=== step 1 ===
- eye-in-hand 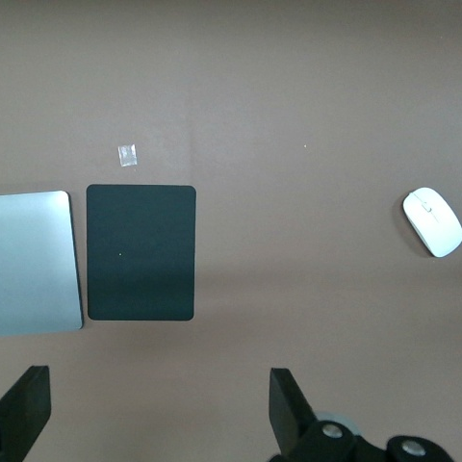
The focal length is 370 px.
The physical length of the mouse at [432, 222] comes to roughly 11 cm.
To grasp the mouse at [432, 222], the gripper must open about 6 cm.
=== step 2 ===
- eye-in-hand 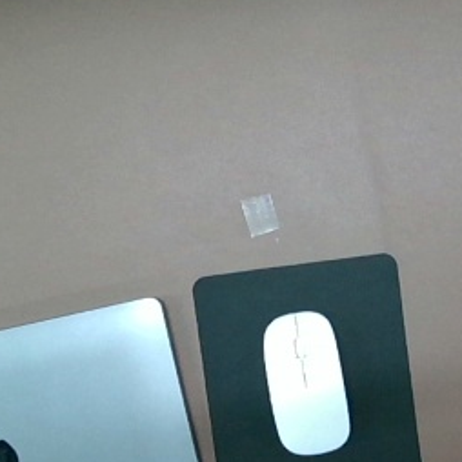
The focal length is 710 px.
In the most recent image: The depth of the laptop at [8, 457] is 56 cm.
